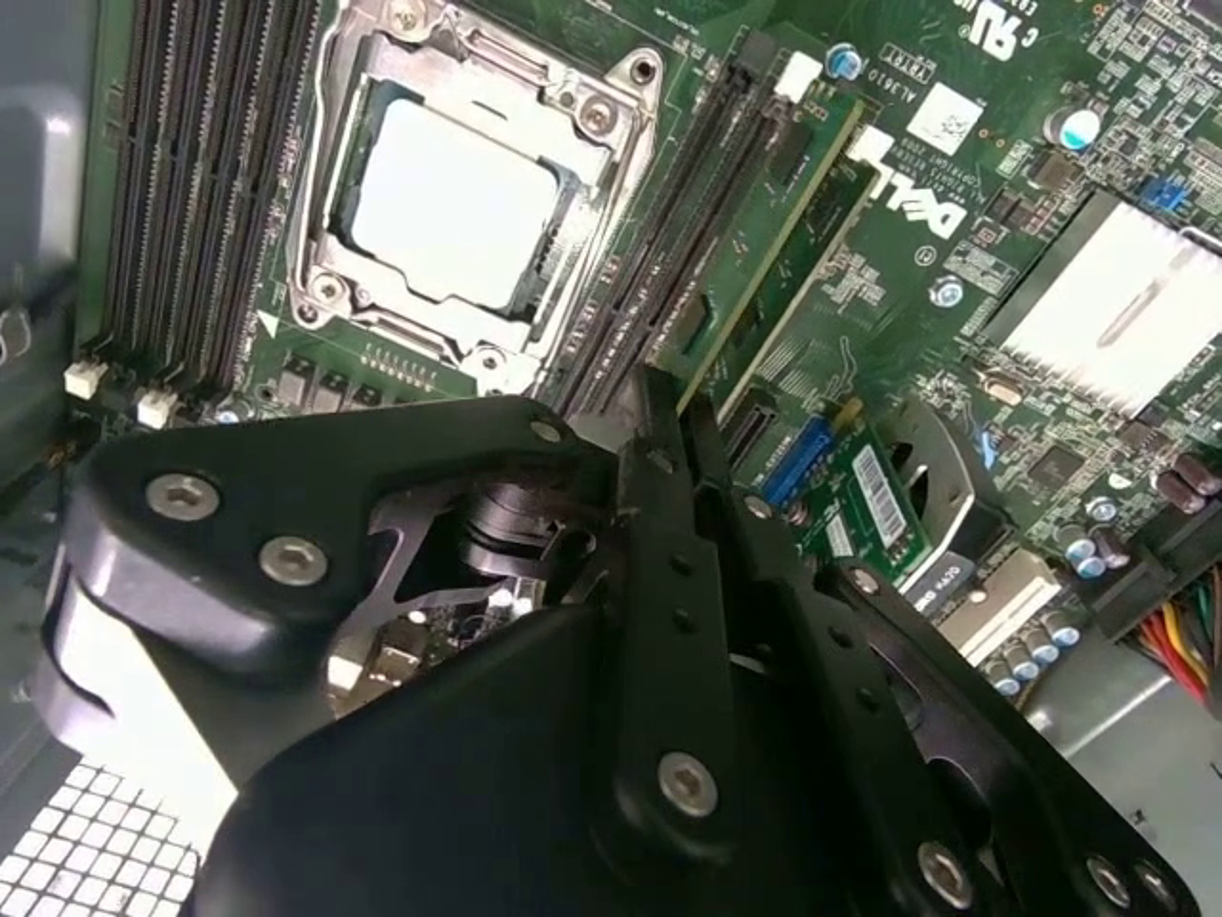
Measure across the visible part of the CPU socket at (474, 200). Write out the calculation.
Physical span ≈ 7.7 cm
Edge pixels: (305, 164), (613, 231)
Span in pixels = √((613 − 305)² + (231 − 164)²) = 315 px
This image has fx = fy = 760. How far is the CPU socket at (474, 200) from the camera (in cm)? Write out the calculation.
Depth = focal length × physical span / span in pixels = 760 × 7.7 / 315 = 18.6 cm
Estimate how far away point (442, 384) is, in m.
0.219
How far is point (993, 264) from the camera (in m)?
0.189
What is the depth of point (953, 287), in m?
0.191
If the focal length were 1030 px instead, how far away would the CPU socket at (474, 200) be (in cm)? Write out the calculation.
Depth = focal length × physical span / span in pixels = 1030 × 7.7 / 315 = 25.2 cm
